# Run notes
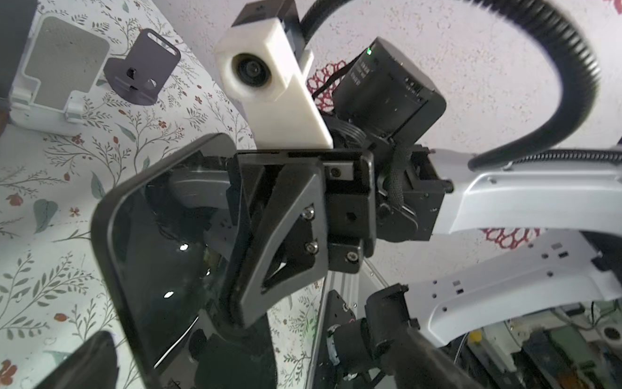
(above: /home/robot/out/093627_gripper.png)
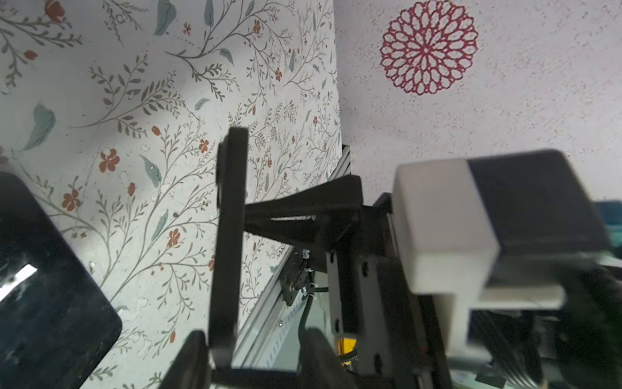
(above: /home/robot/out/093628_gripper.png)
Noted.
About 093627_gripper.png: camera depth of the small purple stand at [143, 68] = 38.1 centimeters
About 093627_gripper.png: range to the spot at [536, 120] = 65.6 centimeters
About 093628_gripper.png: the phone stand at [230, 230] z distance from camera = 8.5 centimeters
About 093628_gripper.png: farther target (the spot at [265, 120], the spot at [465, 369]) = The spot at [265, 120]
